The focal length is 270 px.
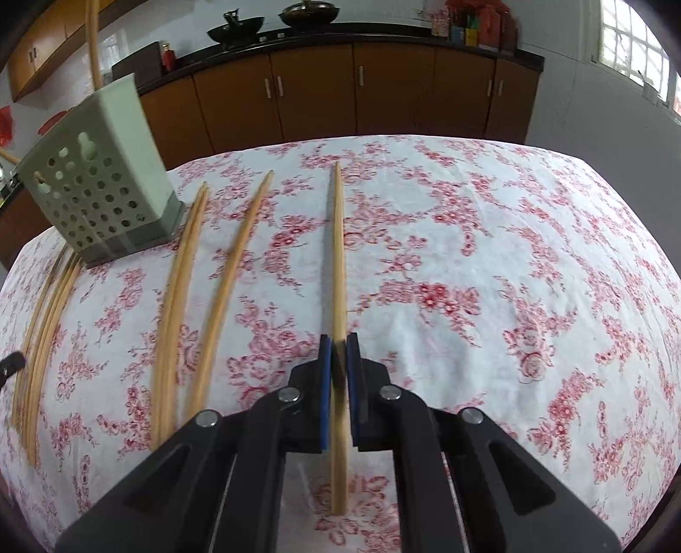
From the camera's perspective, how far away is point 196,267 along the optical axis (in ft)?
0.559

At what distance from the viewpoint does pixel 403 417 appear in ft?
0.209

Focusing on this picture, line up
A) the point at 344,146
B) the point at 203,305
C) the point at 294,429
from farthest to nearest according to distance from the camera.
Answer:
the point at 344,146 → the point at 203,305 → the point at 294,429

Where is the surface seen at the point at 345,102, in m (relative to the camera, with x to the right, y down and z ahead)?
(0.025, -0.850, 1.094)

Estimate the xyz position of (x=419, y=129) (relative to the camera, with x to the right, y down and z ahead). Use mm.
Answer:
(433, -805, 1246)

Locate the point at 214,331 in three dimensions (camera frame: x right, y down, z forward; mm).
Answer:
(-71, 31, 136)

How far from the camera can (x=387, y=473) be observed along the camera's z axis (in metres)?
0.091

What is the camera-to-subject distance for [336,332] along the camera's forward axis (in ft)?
0.441

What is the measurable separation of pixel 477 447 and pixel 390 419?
27 mm

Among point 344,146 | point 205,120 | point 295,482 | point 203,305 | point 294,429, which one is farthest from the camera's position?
point 205,120

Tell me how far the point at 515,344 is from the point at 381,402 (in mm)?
101

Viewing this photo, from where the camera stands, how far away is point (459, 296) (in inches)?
5.76

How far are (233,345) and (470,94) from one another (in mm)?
1588

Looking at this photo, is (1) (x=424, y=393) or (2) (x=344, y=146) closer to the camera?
(1) (x=424, y=393)

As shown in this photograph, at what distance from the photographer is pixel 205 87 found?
889mm

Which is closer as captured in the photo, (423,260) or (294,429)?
(294,429)

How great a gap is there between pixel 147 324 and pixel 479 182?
31.0 cm

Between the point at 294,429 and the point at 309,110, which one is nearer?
the point at 294,429

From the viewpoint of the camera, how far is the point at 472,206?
20.2 centimetres

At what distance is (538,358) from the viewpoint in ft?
0.374

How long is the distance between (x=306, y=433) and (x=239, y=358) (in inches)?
3.11

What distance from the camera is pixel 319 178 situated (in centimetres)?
23.2

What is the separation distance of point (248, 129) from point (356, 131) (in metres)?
0.556
